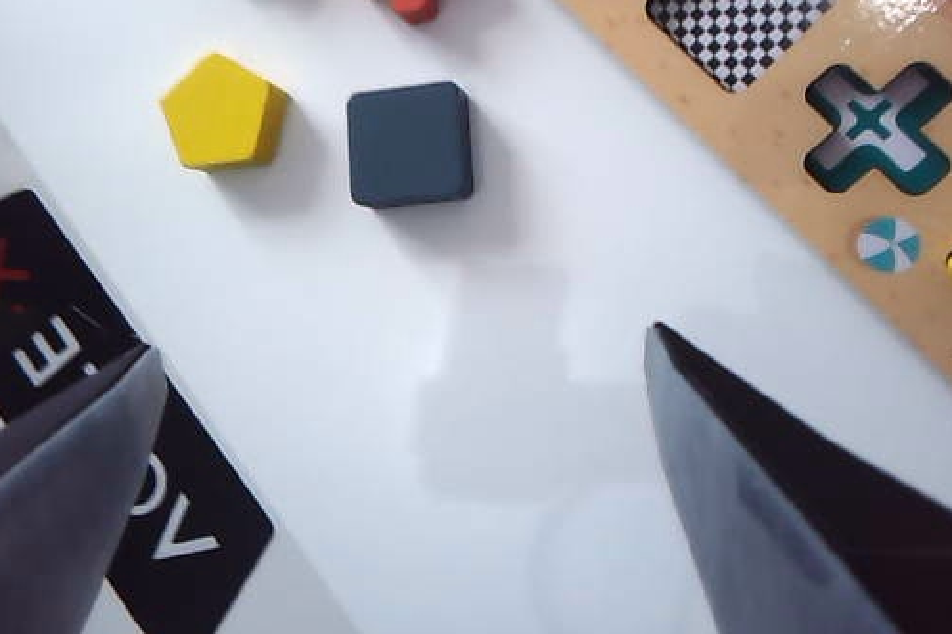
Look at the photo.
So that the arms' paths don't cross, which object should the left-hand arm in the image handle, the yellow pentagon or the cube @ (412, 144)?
The yellow pentagon
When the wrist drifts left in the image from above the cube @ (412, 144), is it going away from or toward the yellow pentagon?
Toward
